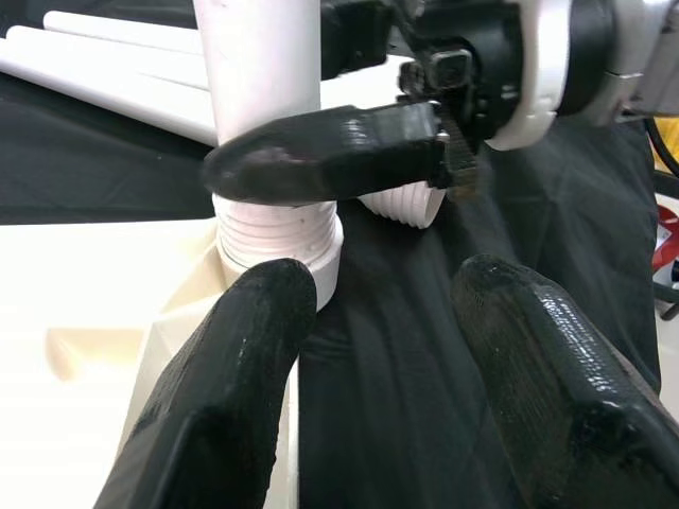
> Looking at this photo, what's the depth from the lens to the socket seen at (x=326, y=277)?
Depth: 19.7 centimeters.
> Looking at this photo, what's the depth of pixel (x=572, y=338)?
Depth: 6.3 centimeters.
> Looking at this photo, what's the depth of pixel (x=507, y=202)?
Depth: 28.9 centimeters.
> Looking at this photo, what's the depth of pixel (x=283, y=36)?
Depth: 12.9 centimeters.
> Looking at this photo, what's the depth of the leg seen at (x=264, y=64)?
Depth: 13.2 centimeters.
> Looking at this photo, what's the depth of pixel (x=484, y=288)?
Depth: 8.2 centimeters.
